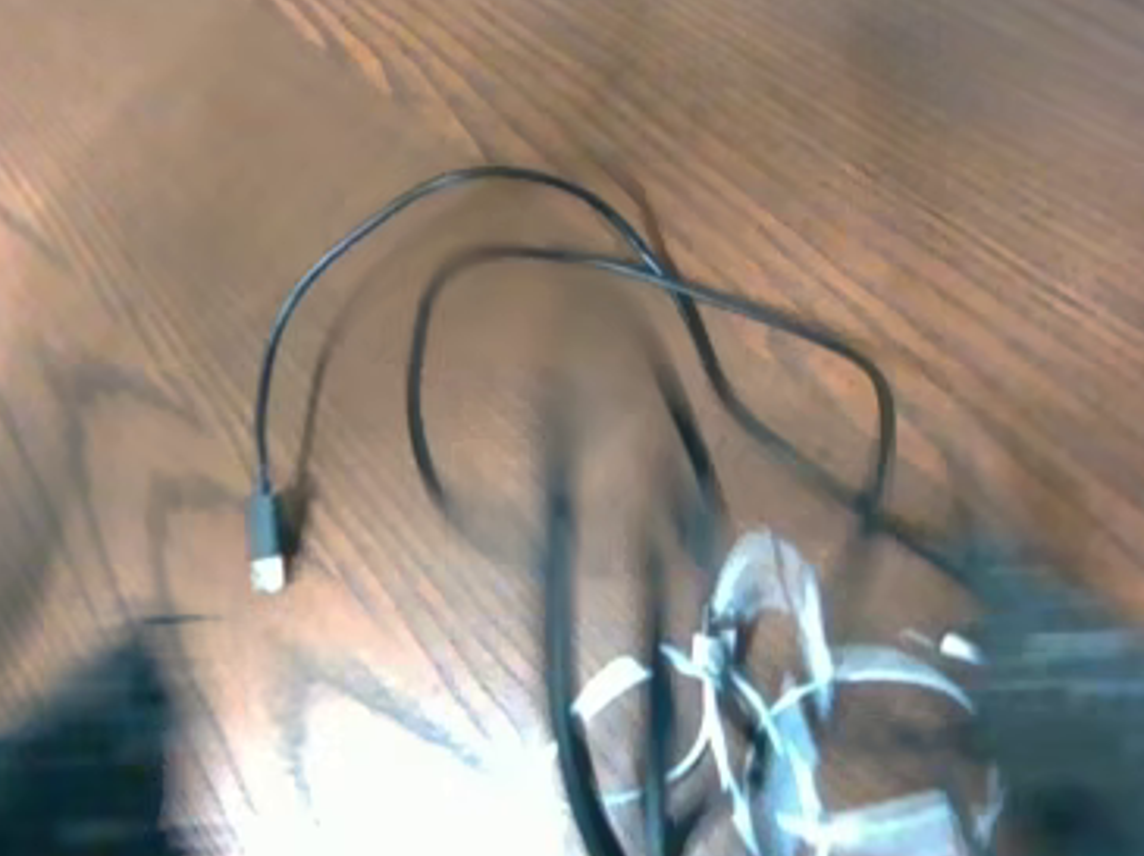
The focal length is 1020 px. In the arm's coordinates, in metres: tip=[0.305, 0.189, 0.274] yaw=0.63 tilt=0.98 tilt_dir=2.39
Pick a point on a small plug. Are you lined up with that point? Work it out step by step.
Small plug: at (264, 509)
Where the gripper would land if it went straight down: (778, 848)
Offset right in the image: about -0.206 m
Offset up in the image: about 0.134 m
Image right, in the arm's axes = (cos(yaw), sin(yaw)) = (cos(0.63), sin(0.63)) = (0.808, 0.589)
Image up, in the arm's axes = (-sin(yaw), cos(yaw)) = (-0.589, 0.808)
Move = offset right * image right + offset up * image up = -0.206 * (0.808, 0.589) + 0.134 * (-0.589, 0.808) = (-0.245, -0.013) m
Goal = tip + move = (0.305, 0.189) + (-0.245, -0.013) = (0.060, 0.176) m
Distance to move = sqrt((-0.245)^2 + (-0.013)^2) = 0.245 m
Lined up (within 0.02 m)? 0.245 >= 0.02, so no
